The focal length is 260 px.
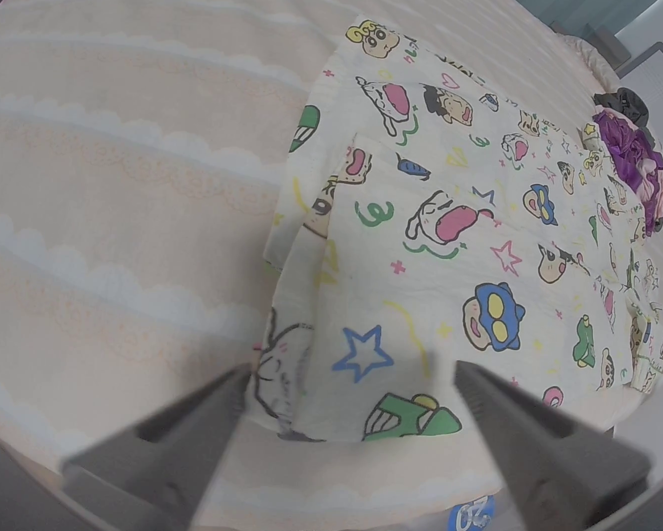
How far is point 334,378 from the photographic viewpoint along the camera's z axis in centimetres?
9.3

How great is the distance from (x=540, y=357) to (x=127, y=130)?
0.921 feet

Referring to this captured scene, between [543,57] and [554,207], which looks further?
[543,57]

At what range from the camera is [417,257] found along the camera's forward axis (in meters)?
0.129

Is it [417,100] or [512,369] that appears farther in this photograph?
[417,100]

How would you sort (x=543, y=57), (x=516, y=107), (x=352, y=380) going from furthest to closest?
(x=543, y=57) > (x=516, y=107) > (x=352, y=380)

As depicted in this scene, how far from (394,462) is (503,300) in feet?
0.350

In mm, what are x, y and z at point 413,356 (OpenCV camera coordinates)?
(35, 40, 108)

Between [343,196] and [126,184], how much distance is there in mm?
110

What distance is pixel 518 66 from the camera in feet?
0.924

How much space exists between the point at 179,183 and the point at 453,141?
0.183 metres

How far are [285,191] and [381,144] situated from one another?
0.062 meters

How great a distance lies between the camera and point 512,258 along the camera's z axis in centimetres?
14.9

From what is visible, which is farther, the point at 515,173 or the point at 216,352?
the point at 515,173

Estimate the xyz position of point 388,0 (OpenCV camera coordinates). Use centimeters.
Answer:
(6.5, -33.0, 22.0)

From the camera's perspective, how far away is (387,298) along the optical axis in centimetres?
11.2

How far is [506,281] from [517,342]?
0.124 ft

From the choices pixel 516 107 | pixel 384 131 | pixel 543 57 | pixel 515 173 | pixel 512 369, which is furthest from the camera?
pixel 543 57

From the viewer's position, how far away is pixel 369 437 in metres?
0.102

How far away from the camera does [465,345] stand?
11.8 cm

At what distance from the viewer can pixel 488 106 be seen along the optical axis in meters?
0.202

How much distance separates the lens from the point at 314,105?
14.2 centimetres

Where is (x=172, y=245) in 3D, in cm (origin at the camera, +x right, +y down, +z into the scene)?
(-7.2, -0.8, 10.8)
